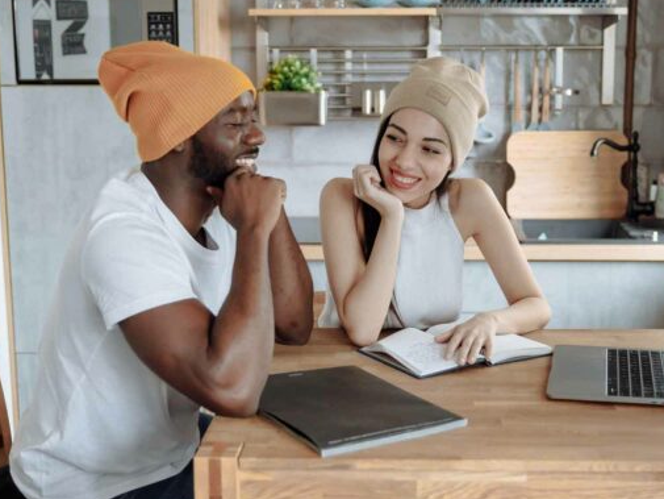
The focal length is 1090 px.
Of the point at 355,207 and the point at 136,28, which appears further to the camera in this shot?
the point at 136,28

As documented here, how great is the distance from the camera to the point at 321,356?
6.65 feet

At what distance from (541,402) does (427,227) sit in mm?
835

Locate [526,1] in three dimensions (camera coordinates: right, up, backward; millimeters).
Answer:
(676, 858, -3781)

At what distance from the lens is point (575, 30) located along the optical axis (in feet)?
12.9

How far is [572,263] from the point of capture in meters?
3.40

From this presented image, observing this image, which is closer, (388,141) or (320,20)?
(388,141)

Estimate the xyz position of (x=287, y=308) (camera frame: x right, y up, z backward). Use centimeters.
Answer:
(-9, -11, -210)

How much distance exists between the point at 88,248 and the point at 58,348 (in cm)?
20

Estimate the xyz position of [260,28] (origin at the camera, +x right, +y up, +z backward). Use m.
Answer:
(-0.25, 0.79, -3.92)

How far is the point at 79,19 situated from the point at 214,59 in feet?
6.11

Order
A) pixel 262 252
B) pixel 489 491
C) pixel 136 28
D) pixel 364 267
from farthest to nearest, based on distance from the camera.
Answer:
1. pixel 136 28
2. pixel 364 267
3. pixel 262 252
4. pixel 489 491

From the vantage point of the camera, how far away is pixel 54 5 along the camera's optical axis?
3574 mm

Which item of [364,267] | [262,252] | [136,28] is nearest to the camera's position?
[262,252]

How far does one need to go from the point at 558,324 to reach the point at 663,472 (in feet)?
6.53

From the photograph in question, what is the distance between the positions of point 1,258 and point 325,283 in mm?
1089

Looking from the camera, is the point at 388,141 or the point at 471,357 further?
the point at 388,141

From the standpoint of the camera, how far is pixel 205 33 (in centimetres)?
360

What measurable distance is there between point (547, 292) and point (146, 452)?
6.25ft

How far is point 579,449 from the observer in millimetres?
1511

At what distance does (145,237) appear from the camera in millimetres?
1715

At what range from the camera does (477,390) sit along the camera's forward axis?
179cm

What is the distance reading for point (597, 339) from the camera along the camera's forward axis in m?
2.11
